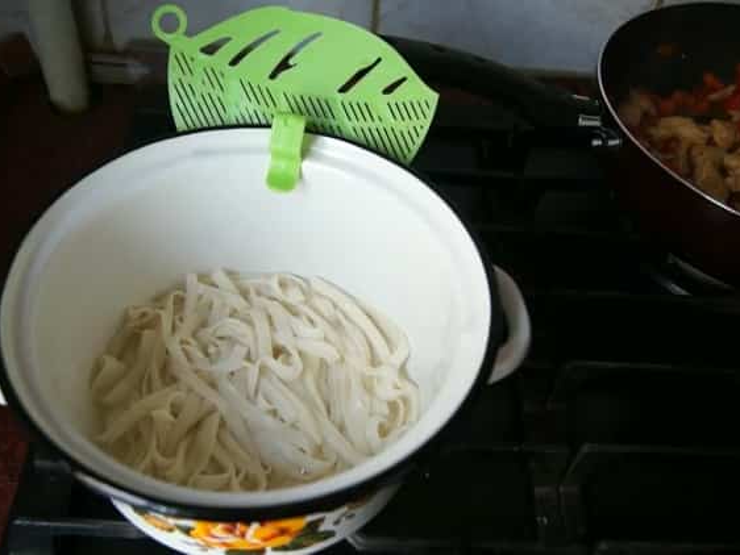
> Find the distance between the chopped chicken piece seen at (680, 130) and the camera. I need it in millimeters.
about 717 mm
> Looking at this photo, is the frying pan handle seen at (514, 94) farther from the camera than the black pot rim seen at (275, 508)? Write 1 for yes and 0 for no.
1
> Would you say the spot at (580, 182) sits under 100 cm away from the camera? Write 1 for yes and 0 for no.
1
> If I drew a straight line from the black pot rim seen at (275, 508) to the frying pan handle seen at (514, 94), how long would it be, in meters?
about 0.321 m
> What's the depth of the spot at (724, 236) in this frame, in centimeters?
about 62.0 cm
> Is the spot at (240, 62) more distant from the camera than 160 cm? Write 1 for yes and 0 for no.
0
